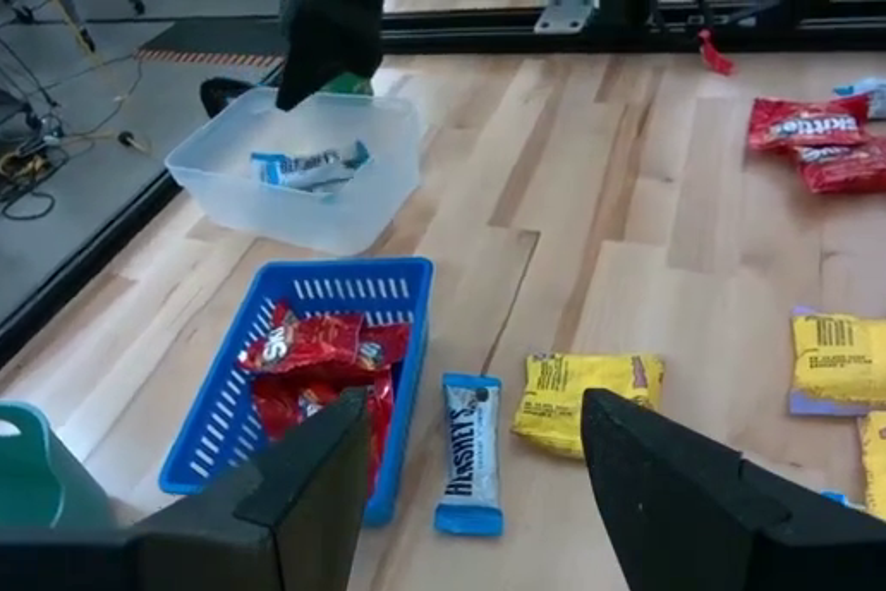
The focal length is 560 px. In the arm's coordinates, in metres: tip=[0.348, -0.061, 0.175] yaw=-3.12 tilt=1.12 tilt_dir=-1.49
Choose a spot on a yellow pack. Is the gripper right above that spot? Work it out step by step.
Yellow pack: pixel (562, 375)
Going straight down, the gripper lands: below the picture
Offset right in the picture: about 0.043 m
Offset up in the picture: about 0.122 m
Picture right, in the arm's axes = (cos(yaw), sin(yaw)) = (cos(-3.12), sin(-3.12)) = (-1.000, -0.022)
Picture up, in the arm's axes = (-sin(yaw), cos(yaw)) = (0.022, -1.000)
Move = offset right * picture right + offset up * picture up = 0.043 * (-1.000, -0.022) + 0.122 * (0.022, -1.000) = (-0.040, -0.123) m
Target = tip + move = (0.348, -0.061) + (-0.040, -0.123) = (0.308, -0.184) m
Length of the move = sqrt((-0.040)^2 + (-0.123)^2) = 0.129 m
Lined up (within 0.02 m)? 0.129 >= 0.02, so no
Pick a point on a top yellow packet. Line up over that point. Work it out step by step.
Top yellow packet: pixel (874, 363)
Going straight down, the gripper lands: below the picture
Offset right in the picture: about 0.190 m
Offset up in the picture: about 0.107 m
Picture right, in the arm's axes = (cos(yaw), sin(yaw)) = (cos(-3.12), sin(-3.12)) = (-1.000, -0.022)
Picture up, in the arm's axes = (-sin(yaw), cos(yaw)) = (0.022, -1.000)
Move = offset right * picture right + offset up * picture up = 0.190 * (-1.000, -0.022) + 0.107 * (0.022, -1.000) = (-0.188, -0.111) m
Target = tip + move = (0.348, -0.061) + (-0.188, -0.111) = (0.160, -0.172) m
Length of the move = sqrt((-0.188)^2 + (-0.111)^2) = 0.218 m
Lined up before moving (within 0.02 m)? 0.218 >= 0.02, so no
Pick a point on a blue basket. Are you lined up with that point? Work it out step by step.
Blue basket: pixel (378, 286)
Going straight down, the gripper lands: below the picture
Offset right in the picture: about -0.059 m
Offset up in the picture: about 0.187 m
Picture right, in the arm's axes = (cos(yaw), sin(yaw)) = (cos(-3.12), sin(-3.12)) = (-1.000, -0.022)
Picture up, in the arm's axes = (-sin(yaw), cos(yaw)) = (0.022, -1.000)
Move = offset right * picture right + offset up * picture up = -0.059 * (-1.000, -0.022) + 0.187 * (0.022, -1.000) = (0.063, -0.186) m
Target = tip + move = (0.348, -0.061) + (0.063, -0.186) = (0.411, -0.247) m
Length of the move = sqrt(0.063^2 + (-0.186)^2) = 0.196 m
Lined up (within 0.02 m)? 0.196 >= 0.02, so no
